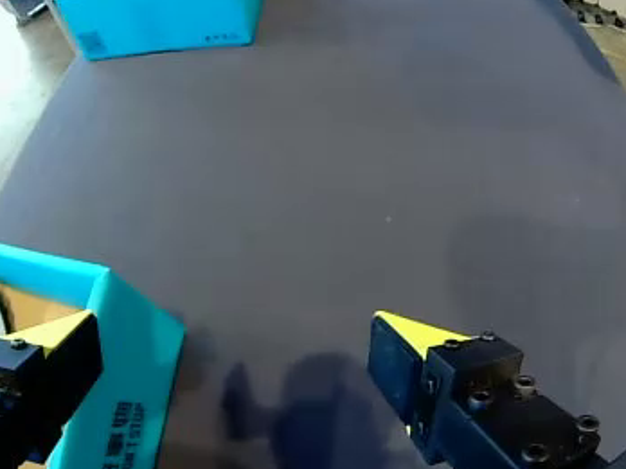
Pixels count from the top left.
Input: If you stretched a string from pixel (445, 88) straight to pixel (205, 295), how long would it be?
Output: 15.1 in
Input: If you stretched a string from pixel (477, 342) straight to pixel (276, 33), how long would it be?
Output: 21.7 in
Input: If you stretched a string from pixel (475, 329) straight to pixel (524, 259), how long would it be?
Output: 3.6 in
